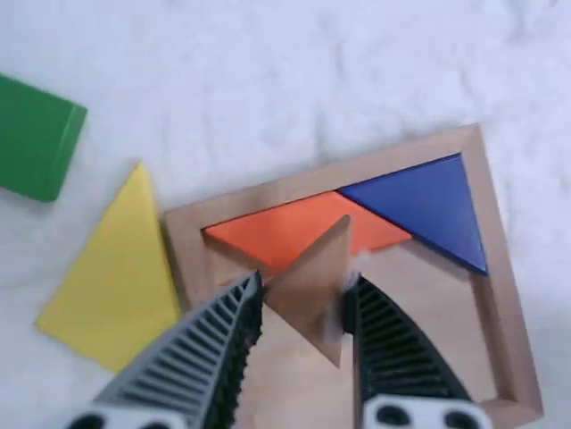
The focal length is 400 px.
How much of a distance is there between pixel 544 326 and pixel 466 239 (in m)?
0.053

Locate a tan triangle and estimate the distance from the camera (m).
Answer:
[312,264], 0.117 m

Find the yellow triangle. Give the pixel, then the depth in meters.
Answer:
(117, 282), 0.139 meters

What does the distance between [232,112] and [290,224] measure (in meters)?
0.044

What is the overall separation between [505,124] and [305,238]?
0.083m

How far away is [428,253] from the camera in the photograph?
0.150m

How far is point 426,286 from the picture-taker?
15.2cm

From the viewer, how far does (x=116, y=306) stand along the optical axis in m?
0.140

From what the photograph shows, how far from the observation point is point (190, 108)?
0.140 m

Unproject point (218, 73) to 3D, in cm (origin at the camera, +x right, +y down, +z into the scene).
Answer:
(-2.0, -4.6, 13.9)

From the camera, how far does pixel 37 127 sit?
133 millimetres

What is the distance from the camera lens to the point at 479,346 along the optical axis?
0.156 metres

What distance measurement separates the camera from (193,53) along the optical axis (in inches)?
5.45

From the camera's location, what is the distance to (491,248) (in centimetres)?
14.9

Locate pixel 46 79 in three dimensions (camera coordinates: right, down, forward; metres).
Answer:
(-0.077, -0.044, 0.138)

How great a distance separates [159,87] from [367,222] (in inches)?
3.37
